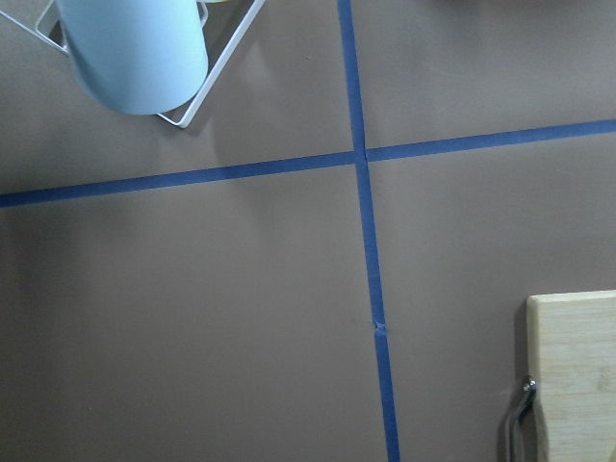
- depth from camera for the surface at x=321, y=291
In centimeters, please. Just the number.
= 35.2
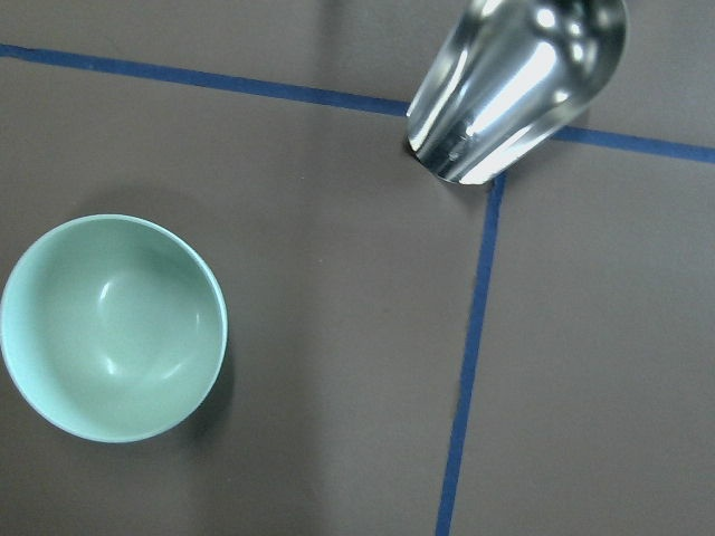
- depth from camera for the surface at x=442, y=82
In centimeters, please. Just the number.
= 33.1
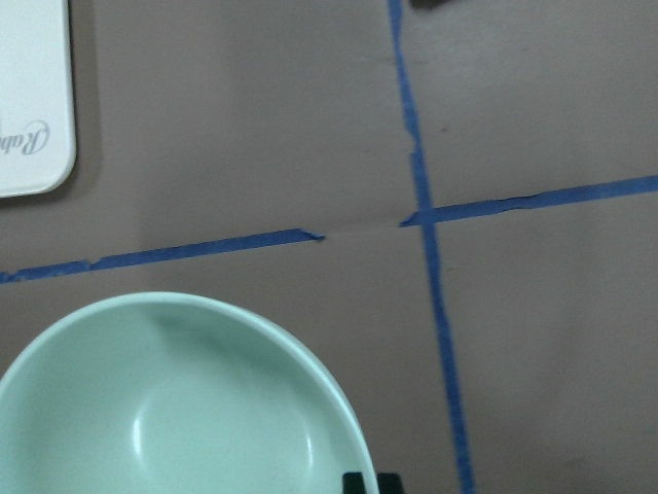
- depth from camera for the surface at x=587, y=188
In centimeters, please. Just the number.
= 30.5
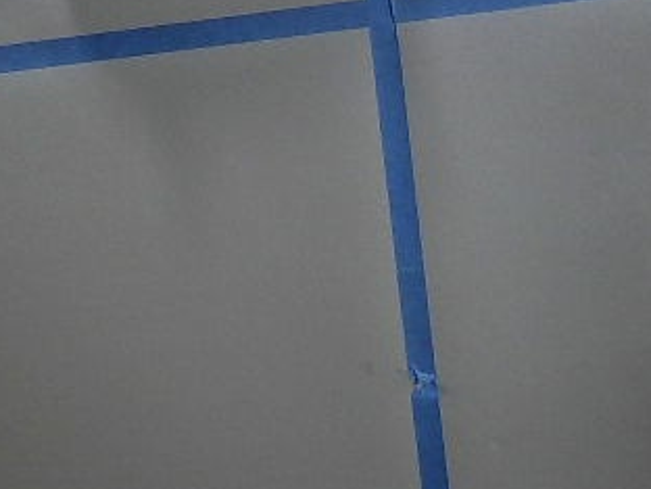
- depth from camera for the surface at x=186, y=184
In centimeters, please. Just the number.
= 34.9
